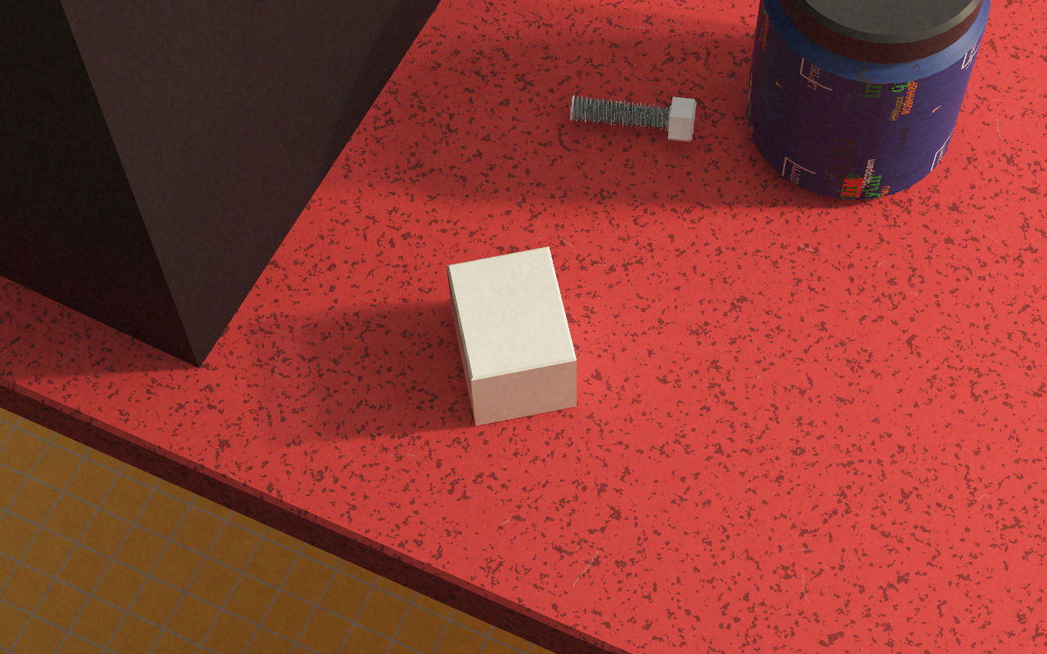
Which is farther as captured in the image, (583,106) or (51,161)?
(583,106)

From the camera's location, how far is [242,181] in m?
0.658

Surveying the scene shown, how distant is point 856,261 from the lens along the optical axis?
2.313 feet

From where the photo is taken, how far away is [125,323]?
0.688 metres

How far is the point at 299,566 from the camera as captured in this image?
4.707 feet

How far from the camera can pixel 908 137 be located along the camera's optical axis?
678 mm

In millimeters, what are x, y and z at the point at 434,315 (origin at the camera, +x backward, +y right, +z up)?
(-698, -32, 4)

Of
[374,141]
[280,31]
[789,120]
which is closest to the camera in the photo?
[280,31]

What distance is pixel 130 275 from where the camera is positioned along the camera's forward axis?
64.6cm

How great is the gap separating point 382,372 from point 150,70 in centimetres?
16.4

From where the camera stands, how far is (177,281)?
25.32 inches

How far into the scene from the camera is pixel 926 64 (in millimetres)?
645

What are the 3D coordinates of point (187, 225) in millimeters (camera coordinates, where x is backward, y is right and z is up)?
(-632, -110, 33)

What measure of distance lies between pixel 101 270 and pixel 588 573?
0.637 feet

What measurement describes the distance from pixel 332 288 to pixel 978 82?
259 millimetres

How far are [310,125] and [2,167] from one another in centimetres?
11.9

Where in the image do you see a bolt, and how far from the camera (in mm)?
(640, 114), 724 mm

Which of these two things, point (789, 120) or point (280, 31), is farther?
point (789, 120)
